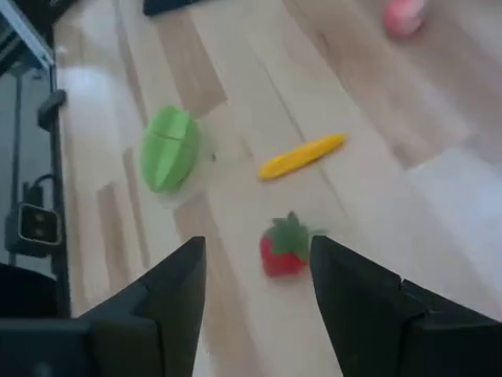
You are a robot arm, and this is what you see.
Q1. To help someone find the green ridged fruit seen at x=167, y=147, should I tell them to look left of the red strawberry seen at x=284, y=251 in the image?
A1. yes

Q2. Assuming grippers parked at each side edge of the image and the closer one picks things up, will the right gripper pick up the green ridged fruit seen at x=167, y=147?
A2. no

